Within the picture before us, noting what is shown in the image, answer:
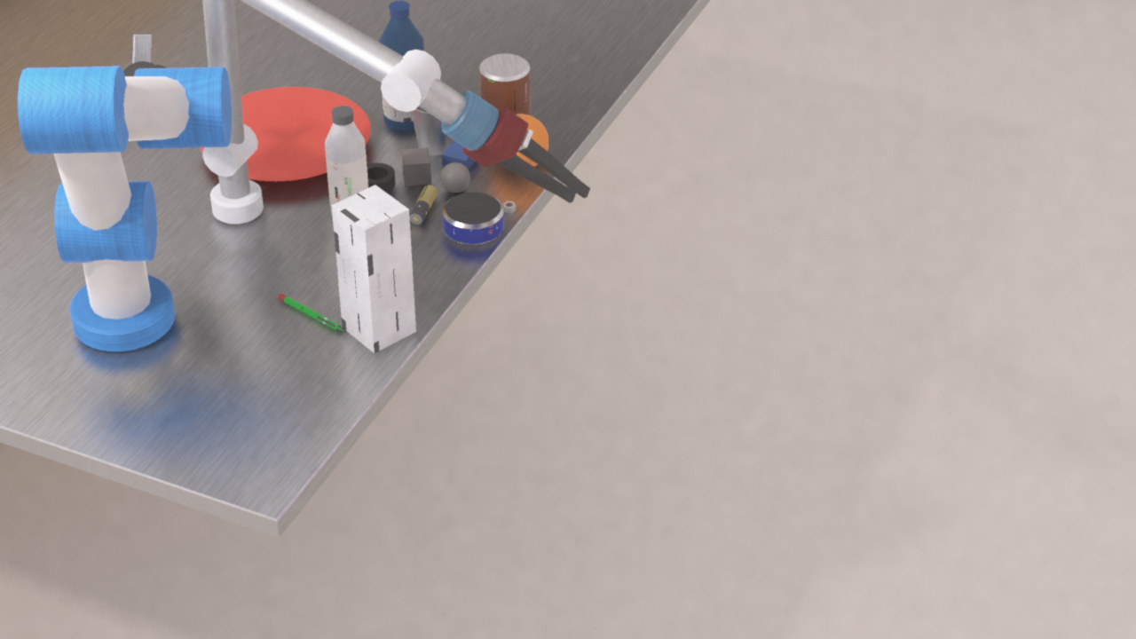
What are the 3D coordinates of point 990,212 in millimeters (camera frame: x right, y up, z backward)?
(881, 223, -4156)

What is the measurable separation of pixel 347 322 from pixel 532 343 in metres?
1.256

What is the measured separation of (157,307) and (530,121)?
2.010ft

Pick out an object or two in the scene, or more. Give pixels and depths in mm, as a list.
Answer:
- cube [416, 167]: 2833 mm
- ball [454, 177]: 2810 mm

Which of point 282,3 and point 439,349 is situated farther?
point 439,349

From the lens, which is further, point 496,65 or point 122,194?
point 496,65

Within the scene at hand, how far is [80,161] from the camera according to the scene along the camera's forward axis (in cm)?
235.2

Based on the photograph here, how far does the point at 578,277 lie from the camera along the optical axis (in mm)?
3979

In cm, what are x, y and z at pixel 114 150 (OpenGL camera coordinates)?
(-53.1, 19.8, -232.8)

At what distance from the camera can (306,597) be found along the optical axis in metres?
3.296

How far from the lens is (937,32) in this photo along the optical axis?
4.731 meters

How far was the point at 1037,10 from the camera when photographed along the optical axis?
189.54 inches

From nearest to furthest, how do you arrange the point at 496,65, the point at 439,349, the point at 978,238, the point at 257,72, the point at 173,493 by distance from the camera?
the point at 173,493 → the point at 496,65 → the point at 257,72 → the point at 439,349 → the point at 978,238

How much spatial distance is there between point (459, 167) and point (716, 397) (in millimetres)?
1041

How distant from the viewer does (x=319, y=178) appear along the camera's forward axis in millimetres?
2866

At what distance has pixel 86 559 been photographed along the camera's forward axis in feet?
11.034

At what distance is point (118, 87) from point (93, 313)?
0.371 meters

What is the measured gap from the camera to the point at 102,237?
8.083ft
